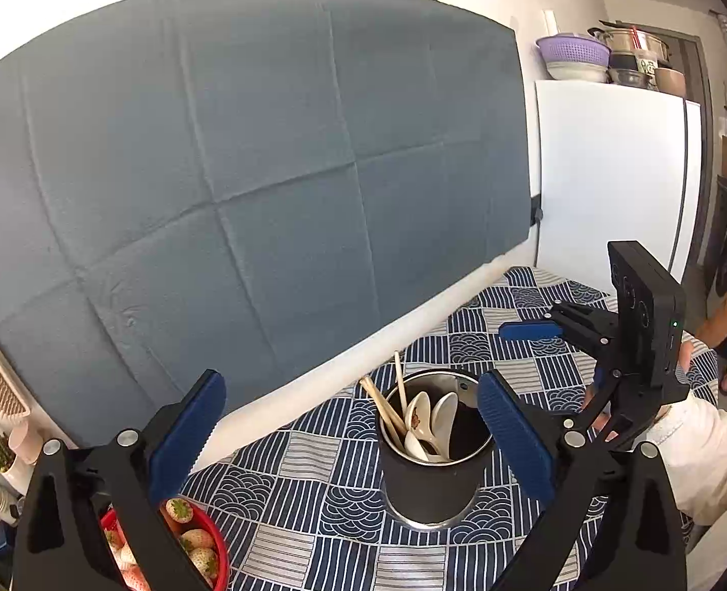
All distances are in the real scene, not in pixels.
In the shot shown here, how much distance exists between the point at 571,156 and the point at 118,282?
1.026m

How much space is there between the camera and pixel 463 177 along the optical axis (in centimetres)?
57.3

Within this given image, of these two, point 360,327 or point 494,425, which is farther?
point 360,327

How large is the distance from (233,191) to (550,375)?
53.0 centimetres

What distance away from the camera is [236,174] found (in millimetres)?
328

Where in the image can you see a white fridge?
(614, 178)

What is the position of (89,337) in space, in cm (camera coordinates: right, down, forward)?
(-33.9, 5.6, 27.3)

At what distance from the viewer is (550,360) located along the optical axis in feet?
1.487

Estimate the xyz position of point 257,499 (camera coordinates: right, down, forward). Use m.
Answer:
(-0.132, 0.265, 0.323)

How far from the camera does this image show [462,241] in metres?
0.641

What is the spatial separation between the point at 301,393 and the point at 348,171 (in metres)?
0.349

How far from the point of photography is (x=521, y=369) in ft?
1.483

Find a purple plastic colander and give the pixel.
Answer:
[573, 50]

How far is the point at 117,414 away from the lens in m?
0.321

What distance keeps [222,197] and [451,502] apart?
40.7 centimetres

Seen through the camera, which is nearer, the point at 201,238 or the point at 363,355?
the point at 201,238

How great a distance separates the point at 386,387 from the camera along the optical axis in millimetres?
469

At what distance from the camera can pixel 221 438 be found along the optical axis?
1.350 ft

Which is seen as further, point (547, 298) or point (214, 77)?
point (547, 298)
